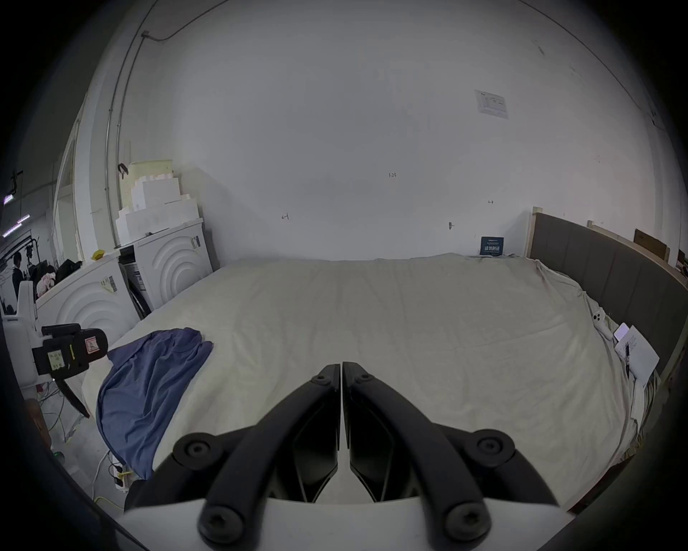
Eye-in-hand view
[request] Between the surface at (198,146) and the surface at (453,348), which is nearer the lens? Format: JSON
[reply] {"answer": "surface at (453,348)"}
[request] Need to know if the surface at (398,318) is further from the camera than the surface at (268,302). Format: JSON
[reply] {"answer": false}
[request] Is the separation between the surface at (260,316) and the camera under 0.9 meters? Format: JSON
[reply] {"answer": true}
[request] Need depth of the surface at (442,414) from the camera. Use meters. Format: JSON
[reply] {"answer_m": 0.30}
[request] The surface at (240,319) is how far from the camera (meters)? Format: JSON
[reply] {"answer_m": 0.63}
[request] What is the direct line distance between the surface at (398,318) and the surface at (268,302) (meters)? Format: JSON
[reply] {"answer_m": 0.47}
